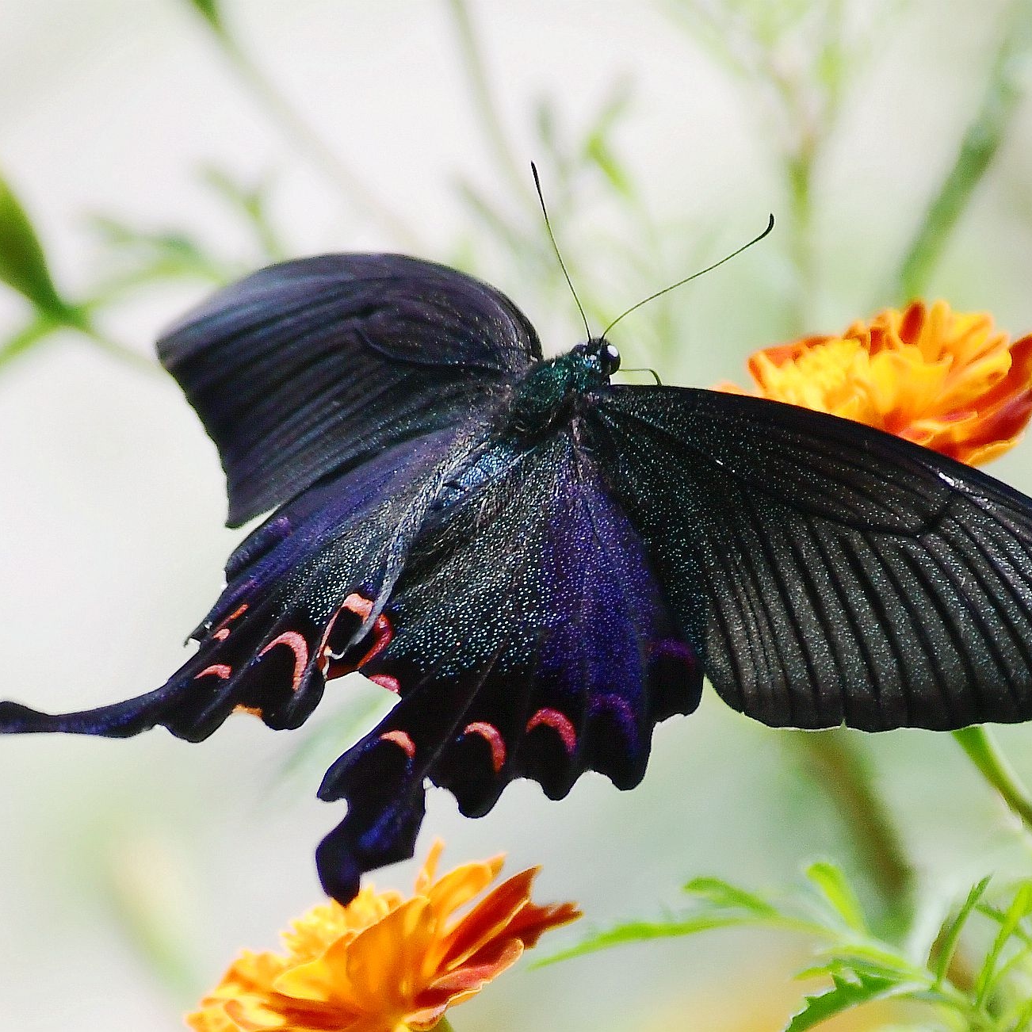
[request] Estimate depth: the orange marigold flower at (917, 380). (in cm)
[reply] 19
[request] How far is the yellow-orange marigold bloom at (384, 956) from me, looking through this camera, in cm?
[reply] 17
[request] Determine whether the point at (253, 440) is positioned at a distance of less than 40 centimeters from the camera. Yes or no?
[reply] Yes.
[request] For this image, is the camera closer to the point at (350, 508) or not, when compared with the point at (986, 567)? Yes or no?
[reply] No.
